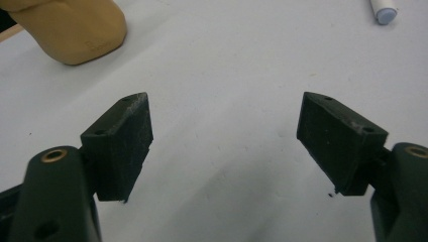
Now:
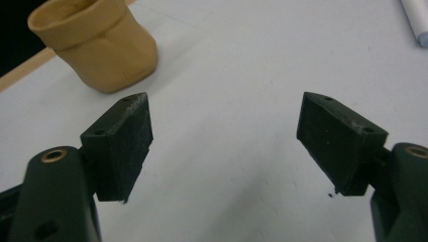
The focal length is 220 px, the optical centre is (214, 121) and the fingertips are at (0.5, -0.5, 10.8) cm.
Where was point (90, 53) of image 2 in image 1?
[48, 18]
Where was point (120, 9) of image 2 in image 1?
out of view
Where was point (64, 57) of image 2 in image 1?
[19, 20]
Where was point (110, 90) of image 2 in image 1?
[74, 62]
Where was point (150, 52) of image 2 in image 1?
[118, 25]
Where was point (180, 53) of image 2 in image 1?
[150, 28]
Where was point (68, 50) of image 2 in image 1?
[22, 12]
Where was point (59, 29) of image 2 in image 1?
out of view
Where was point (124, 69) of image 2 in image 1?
[89, 39]
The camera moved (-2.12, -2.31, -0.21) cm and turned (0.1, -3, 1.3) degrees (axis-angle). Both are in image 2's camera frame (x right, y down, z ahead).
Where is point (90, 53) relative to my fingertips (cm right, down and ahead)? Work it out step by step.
In image 1: (48, 18)
Lens distortion: small
Corrected for the turn = (48, 18) rotated by (-0.1, 3, -1.3) degrees = (63, 26)
Parallax in x = 63 - 90 = -27 px
Pixels from centre = 63 - 214 = -151 px
Depth = (focal length * move right - pixels from centre * move ahead) / parallax = (220 * (-2.12) - (-151) * (-0.21)) / (-27) = (-466.4 - 31.71) / (-27) = -498.11 / (-27) = 18.4 cm
Right of the camera = (x - centre x) * depth / focal length = (90 - 214) * 18.4 / 220 = -10.4 cm
Down from the camera = (y - centre y) * depth / focal length = (53 - 121) * 18.4 / 220 = -5.7 cm
Offset = (right, down, depth) - fingertips = (-10.4, -5.7, 18.4) - (0.5, -0.5, 10.8) = (-10.9, -5.2, 7.6) cm
Between the fingers? no
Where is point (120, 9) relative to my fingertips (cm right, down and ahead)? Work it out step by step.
In image 1: out of view, so can't triangulate
Estimated depth: about 18.2 cm
Right of the camera = (x - centre x) * depth / focal length = (120 - 214) * 18.2 / 220 = -7.8 cm
Down from the camera = (y - centre y) * depth / focal length = (9 - 121) * 18.2 / 220 = -9.3 cm
Offset = (right, down, depth) - fingertips = (-7.8, -9.3, 18.2) - (0.5, -0.5, 10.8) = (-8.3, -8.8, 7.4) cm
Between the fingers? no
